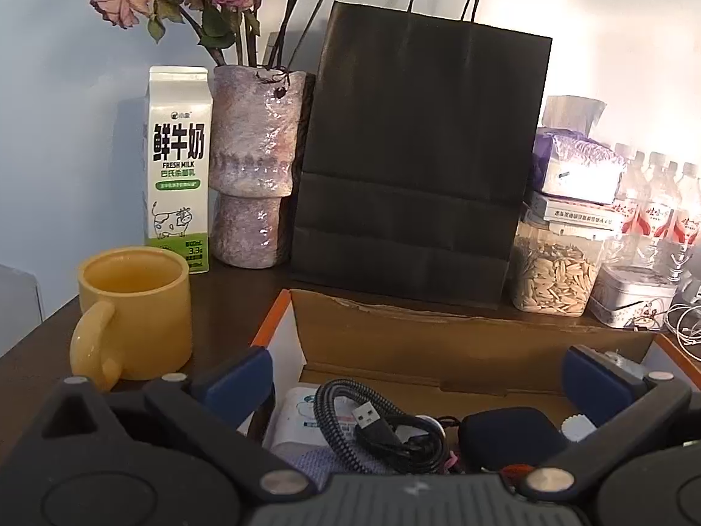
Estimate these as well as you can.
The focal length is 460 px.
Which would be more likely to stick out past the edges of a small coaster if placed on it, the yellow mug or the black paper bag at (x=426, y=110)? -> the black paper bag
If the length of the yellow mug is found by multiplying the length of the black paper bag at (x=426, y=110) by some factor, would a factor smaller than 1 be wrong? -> no
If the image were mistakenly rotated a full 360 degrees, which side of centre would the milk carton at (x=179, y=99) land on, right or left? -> left
